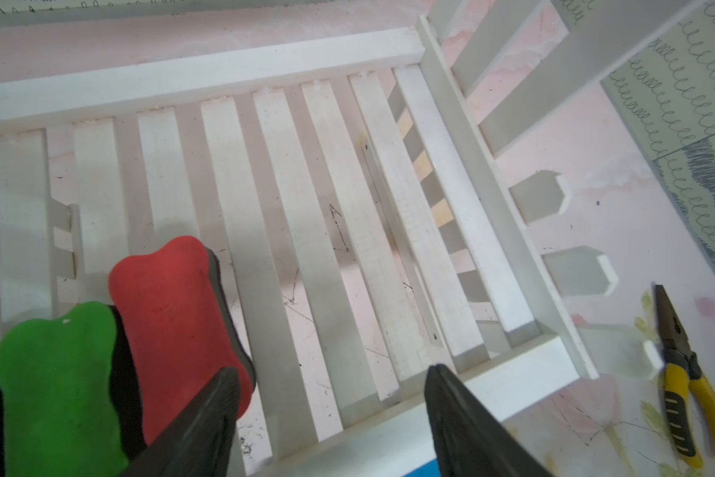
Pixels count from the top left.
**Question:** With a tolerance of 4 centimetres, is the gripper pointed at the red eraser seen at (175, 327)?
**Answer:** No.

